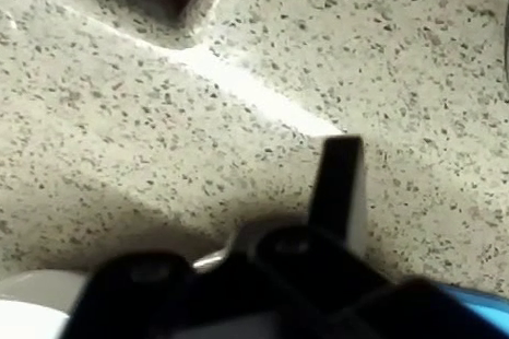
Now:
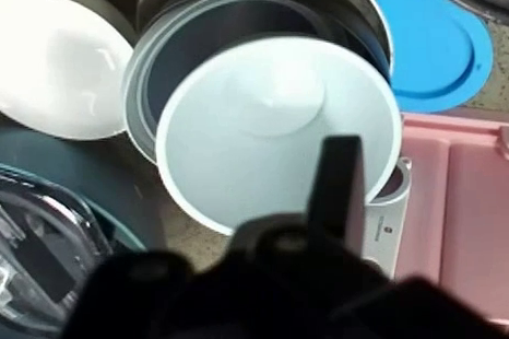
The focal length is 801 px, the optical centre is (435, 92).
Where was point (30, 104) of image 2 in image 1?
out of view
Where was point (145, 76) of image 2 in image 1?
out of view
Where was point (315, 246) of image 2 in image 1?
on the gripper
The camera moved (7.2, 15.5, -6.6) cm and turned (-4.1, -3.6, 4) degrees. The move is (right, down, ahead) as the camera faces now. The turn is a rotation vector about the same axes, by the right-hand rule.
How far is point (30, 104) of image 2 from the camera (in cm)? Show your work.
Match in image 1: out of view, so can't triangulate
Depth by eye: about 56.0 cm
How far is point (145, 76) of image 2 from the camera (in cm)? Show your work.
Match in image 1: out of view, so can't triangulate
Depth by eye: about 49.8 cm
